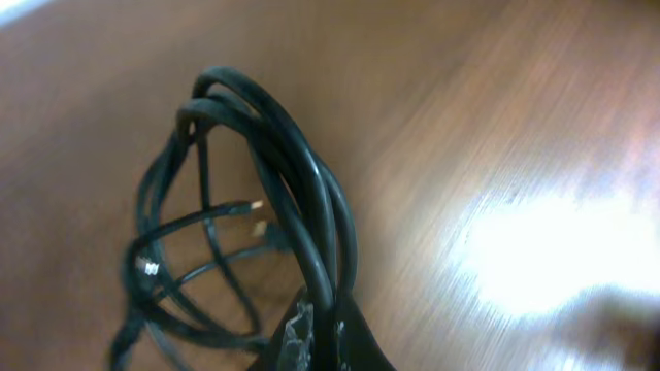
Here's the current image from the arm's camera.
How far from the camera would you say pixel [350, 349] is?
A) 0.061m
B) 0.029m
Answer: A)
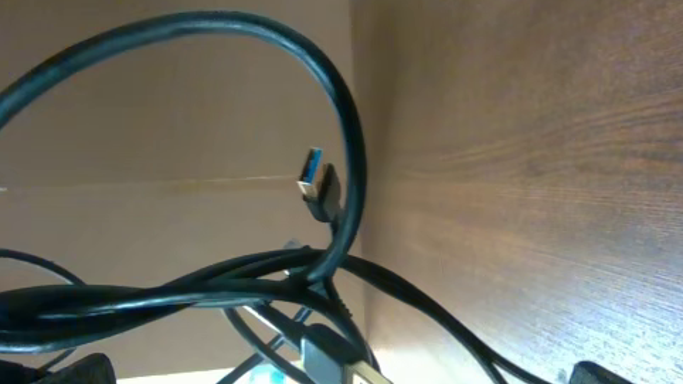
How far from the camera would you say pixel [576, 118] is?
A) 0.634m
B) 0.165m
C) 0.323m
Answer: C)
